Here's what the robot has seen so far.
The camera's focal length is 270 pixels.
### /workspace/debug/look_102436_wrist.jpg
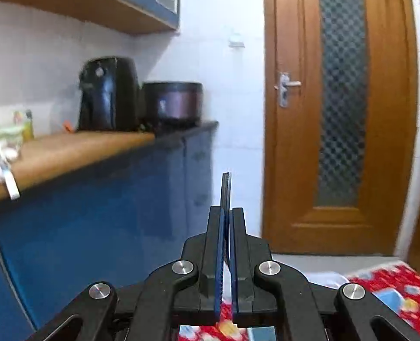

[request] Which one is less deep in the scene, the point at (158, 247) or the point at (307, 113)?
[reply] the point at (158, 247)
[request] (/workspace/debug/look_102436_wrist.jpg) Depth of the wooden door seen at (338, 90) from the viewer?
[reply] roughly 1223 millimetres
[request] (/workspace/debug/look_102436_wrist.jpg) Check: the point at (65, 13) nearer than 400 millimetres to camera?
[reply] no
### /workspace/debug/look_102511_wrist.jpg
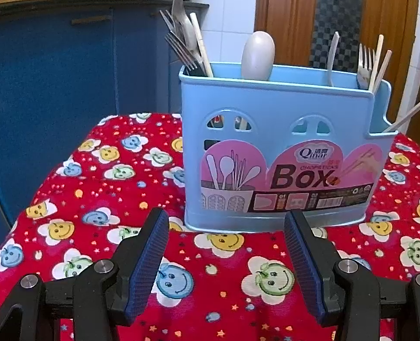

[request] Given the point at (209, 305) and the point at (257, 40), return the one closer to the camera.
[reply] the point at (209, 305)
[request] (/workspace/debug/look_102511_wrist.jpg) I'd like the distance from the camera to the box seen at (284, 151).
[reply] roughly 191 millimetres
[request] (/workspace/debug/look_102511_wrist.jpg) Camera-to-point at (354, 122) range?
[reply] roughly 182 millimetres
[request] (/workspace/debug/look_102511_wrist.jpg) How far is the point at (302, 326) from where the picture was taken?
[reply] roughly 153 millimetres
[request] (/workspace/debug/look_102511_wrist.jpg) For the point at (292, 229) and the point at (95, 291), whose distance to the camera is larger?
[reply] the point at (292, 229)
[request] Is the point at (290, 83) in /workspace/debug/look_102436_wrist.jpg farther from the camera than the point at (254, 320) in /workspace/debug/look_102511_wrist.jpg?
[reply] yes
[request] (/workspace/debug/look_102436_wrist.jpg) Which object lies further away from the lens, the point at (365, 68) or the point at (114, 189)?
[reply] the point at (365, 68)
